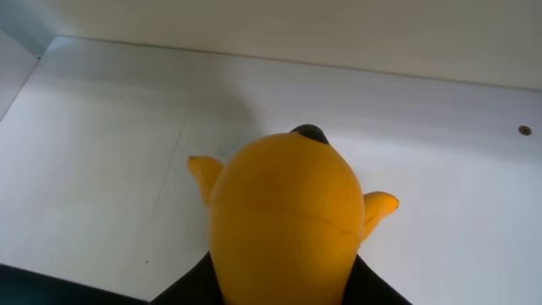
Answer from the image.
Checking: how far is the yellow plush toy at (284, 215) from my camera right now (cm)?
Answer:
about 6.9 centimeters
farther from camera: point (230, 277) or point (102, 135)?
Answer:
point (102, 135)
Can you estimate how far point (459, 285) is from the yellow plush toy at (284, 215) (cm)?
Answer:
about 14.8 centimeters
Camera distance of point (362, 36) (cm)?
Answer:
about 18.4 centimeters
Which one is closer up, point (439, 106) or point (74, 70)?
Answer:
point (439, 106)
